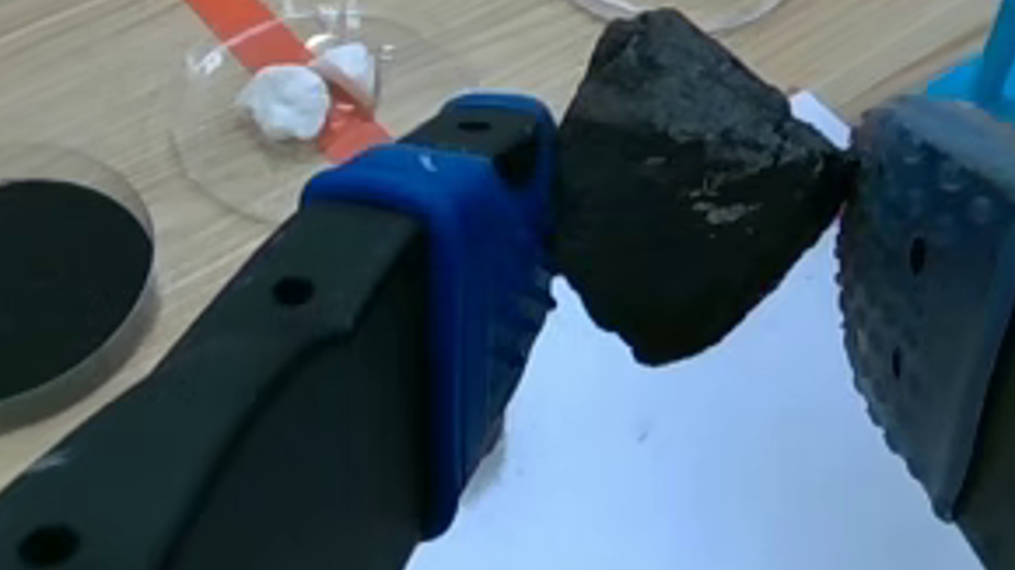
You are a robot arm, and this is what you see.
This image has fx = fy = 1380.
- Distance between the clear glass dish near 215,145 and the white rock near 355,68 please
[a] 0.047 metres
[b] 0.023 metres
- [a]
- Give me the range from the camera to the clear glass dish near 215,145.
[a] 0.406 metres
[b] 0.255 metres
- [a]
